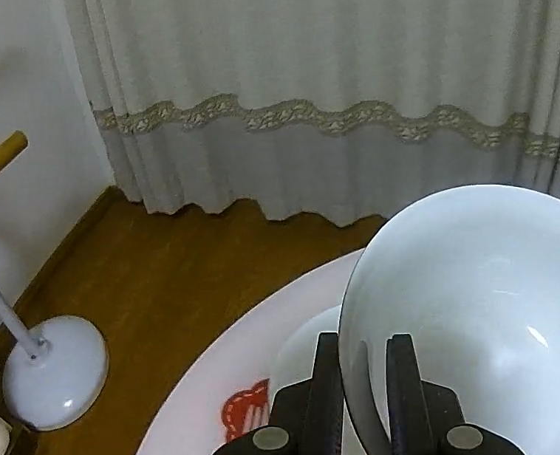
Where in the image do you see the round pink table, and how far from the camera (in m)?
Answer: (213, 381), 0.4 m
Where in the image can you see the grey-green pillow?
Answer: not visible
I'm wondering how far the large white bowl at (508, 329) is from pixel (18, 205).
Answer: 1.7 m
Estimate the camera's range to pixel (201, 264).
Answer: 1.7 m
